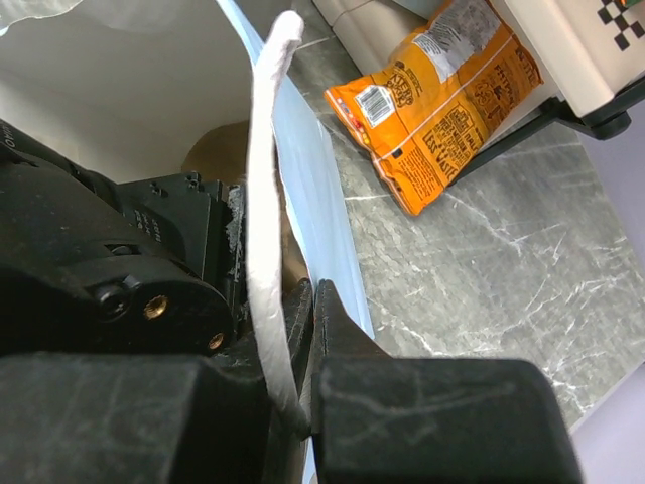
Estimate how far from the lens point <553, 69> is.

around 301 millimetres

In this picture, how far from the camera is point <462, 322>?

around 497 millimetres

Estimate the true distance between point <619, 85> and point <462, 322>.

around 302 millimetres

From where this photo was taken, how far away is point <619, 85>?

around 298 millimetres

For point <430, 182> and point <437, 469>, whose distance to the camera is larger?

point <430, 182>

